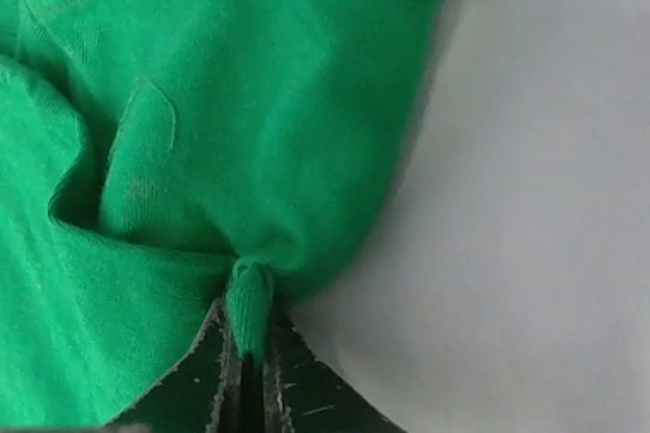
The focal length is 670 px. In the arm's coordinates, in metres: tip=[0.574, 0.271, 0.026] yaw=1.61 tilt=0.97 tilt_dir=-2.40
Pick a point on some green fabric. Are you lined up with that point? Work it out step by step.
Green fabric: at (221, 129)
Spot straight below the gripper: (299, 287)
Offset right in the image ~ -0.006 m
Offset up in the image ~ 0.038 m
Image right, in the arm's axes = (cos(yaw), sin(yaw)) = (cos(1.61), sin(1.61)) = (-0.039, 0.999)
Image up, in the arm's axes = (-sin(yaw), cos(yaw)) = (-0.999, -0.039)
Move = offset right * image right + offset up * image up = -0.006 * (-0.039, 0.999) + 0.038 * (-0.999, -0.039) = (-0.038, -0.007) m
Target = tip + move = (0.574, 0.271) + (-0.038, -0.007) = (0.536, 0.264) m
Distance to move = sqrt((-0.038)**2 + (-0.007)**2) = 0.039 m
Lined up (within 0.02 m)? 0.039 >= 0.02, so no
